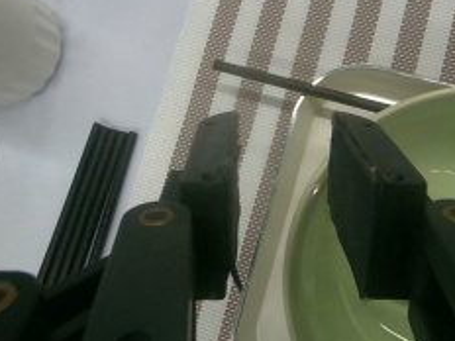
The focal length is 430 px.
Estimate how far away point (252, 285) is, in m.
0.196
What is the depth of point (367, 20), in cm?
20.7
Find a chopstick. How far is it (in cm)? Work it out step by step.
Position in the image: (83, 224)
Edge pixels: (67, 201), (111, 217)
Apparent size = √((111 - 67)² + (217 - 201)²) = 47 px
Physical size ≈ 2.4 cm
Depth = focal length × physical size / apparent size = 430 × 2.4 / 47 = 22.0 cm
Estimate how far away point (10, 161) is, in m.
0.222
